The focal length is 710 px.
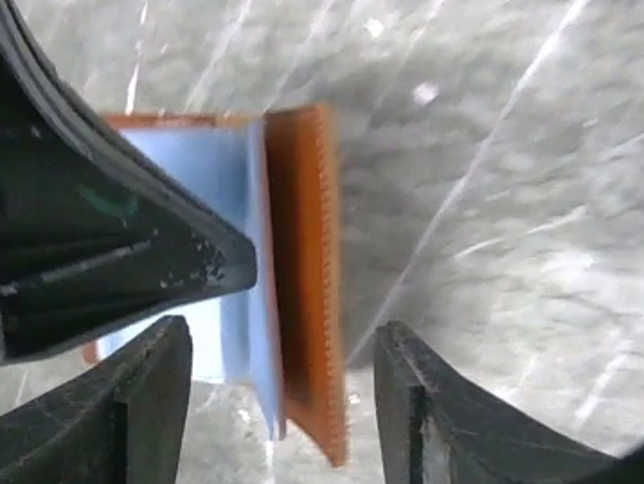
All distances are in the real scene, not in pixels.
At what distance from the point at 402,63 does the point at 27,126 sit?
13.6 cm

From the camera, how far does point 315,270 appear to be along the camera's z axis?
0.208 m

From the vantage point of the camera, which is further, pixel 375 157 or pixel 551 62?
pixel 375 157

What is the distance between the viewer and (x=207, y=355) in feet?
0.828

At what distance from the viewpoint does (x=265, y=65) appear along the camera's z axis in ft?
0.871

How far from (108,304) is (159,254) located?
2.0 cm

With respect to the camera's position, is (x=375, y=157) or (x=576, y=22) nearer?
(x=576, y=22)

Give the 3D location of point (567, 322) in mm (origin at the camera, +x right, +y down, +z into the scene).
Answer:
(83, 27, 240)

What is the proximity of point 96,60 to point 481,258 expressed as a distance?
17.3cm

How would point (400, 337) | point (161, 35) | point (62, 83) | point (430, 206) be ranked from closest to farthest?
point (400, 337) < point (62, 83) < point (430, 206) < point (161, 35)

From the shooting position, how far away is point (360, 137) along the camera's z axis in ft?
0.842

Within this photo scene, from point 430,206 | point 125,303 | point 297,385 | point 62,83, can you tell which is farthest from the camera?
point 430,206

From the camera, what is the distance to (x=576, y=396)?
241mm

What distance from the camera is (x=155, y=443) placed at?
119mm

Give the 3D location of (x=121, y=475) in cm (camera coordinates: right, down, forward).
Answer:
(-2.8, 3.3, 9.8)

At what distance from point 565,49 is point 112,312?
16.5 centimetres

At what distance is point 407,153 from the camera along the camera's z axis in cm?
25.2

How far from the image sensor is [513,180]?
0.241m

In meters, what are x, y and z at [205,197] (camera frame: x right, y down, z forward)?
(-0.042, -0.016, 0.256)

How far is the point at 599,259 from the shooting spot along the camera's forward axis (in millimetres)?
235

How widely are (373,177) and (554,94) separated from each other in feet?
0.221

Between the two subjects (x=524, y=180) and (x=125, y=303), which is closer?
(x=125, y=303)
